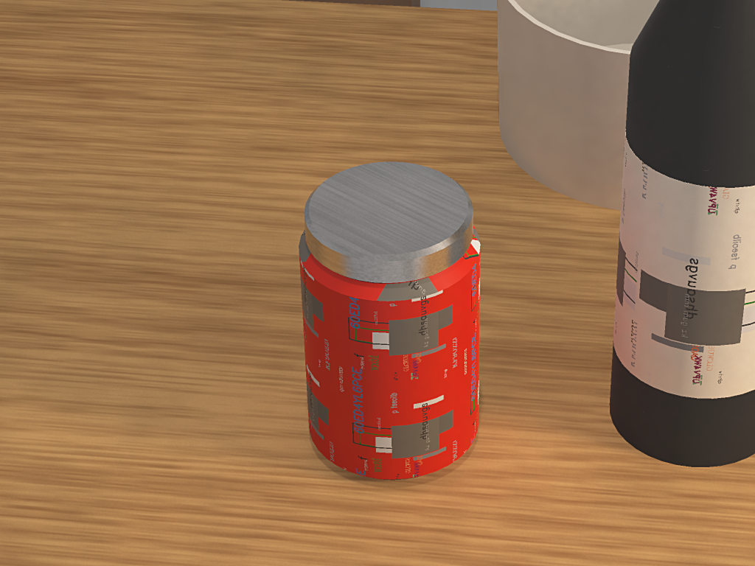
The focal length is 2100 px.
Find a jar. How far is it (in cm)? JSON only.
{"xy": [391, 319], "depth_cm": 86.1}
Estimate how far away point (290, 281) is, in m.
1.039
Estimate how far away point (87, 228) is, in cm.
107.9
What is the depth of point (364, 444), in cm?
90.5
